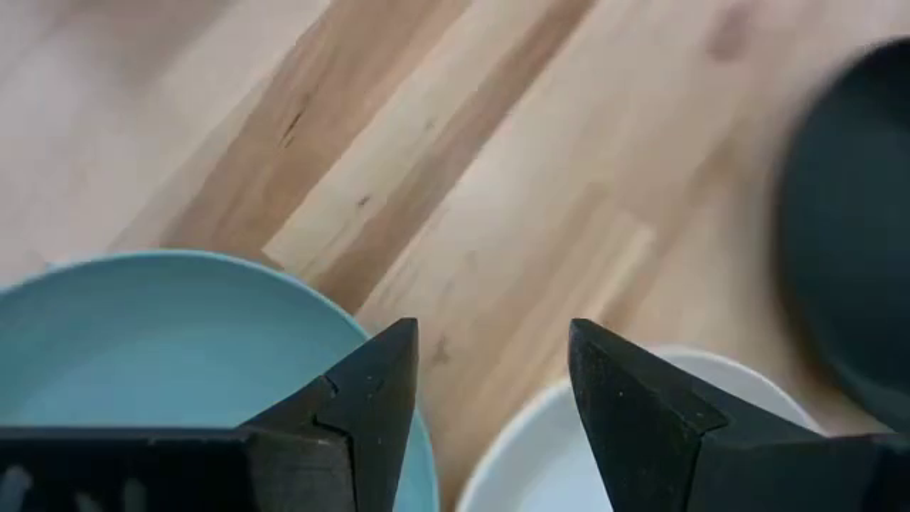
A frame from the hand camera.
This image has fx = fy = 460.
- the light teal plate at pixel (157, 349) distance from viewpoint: 17.5 cm
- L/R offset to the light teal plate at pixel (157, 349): left by 12.5 cm
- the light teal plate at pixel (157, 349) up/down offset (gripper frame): down by 3.6 cm
